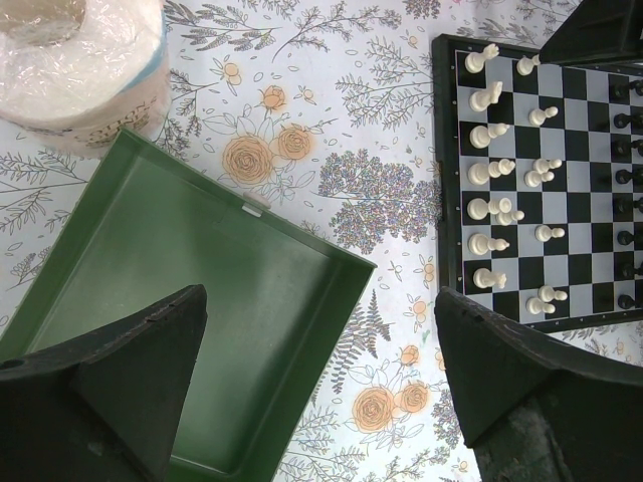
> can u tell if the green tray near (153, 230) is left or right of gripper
My answer: left.
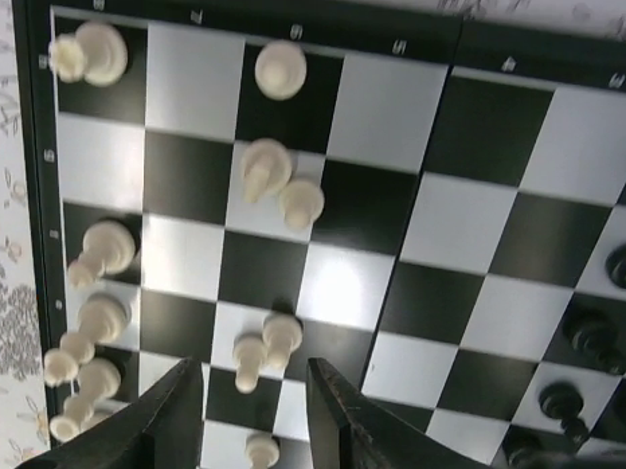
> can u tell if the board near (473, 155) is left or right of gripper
My answer: right.
